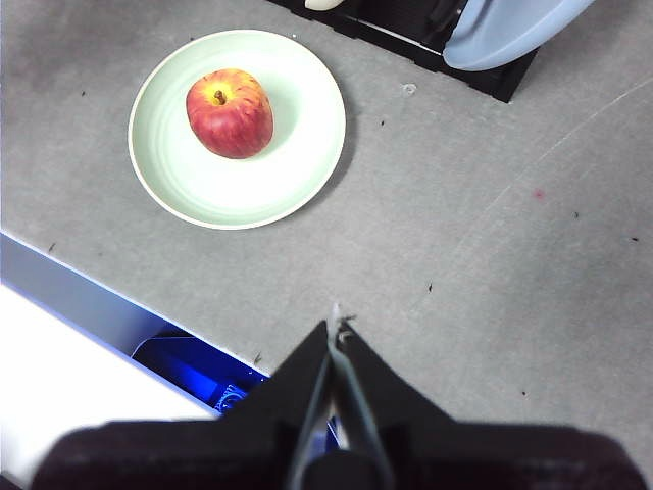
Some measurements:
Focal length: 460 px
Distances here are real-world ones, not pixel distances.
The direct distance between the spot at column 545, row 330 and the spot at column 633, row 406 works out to 9 cm.
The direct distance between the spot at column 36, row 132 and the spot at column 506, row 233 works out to 46 cm.
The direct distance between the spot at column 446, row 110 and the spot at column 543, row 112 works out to 9 cm.
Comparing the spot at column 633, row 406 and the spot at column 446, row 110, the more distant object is the spot at column 446, row 110.
